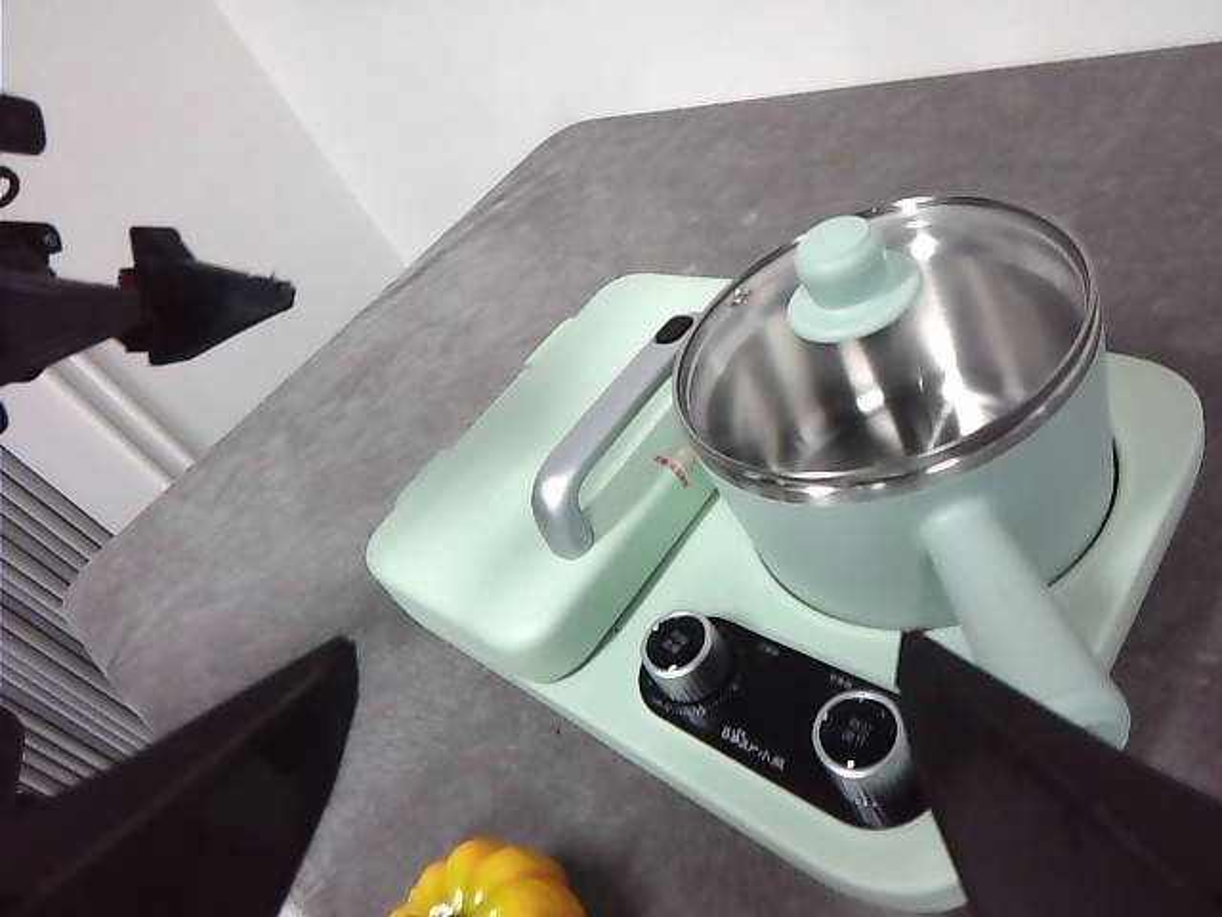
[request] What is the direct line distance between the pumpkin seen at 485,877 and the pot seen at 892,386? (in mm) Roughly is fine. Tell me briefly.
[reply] From the pumpkin seen at 485,877 to the pot seen at 892,386 it is 248 mm.
